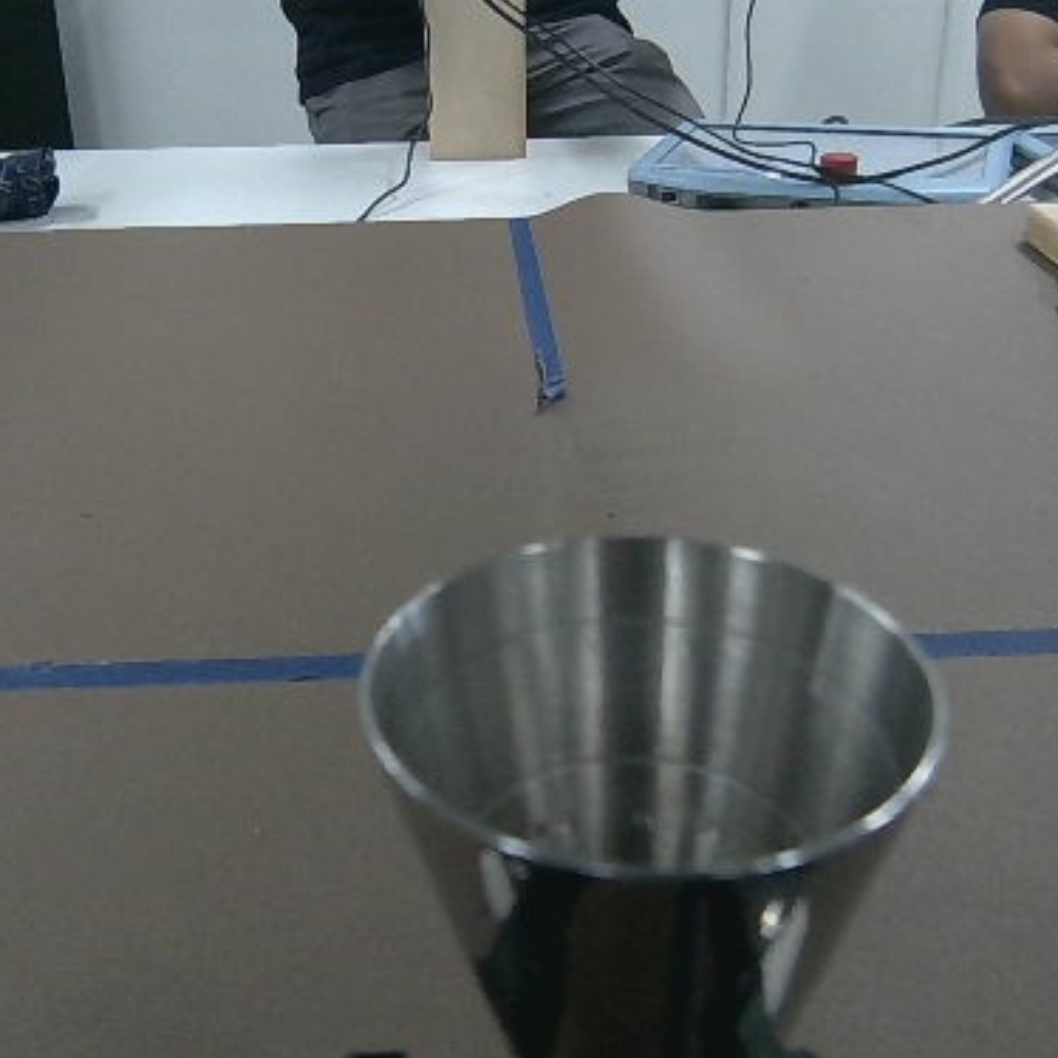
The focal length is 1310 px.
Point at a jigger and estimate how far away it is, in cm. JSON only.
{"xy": [652, 748], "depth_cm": 15.0}
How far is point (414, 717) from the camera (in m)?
0.139
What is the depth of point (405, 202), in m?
1.132
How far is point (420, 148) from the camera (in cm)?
132.8
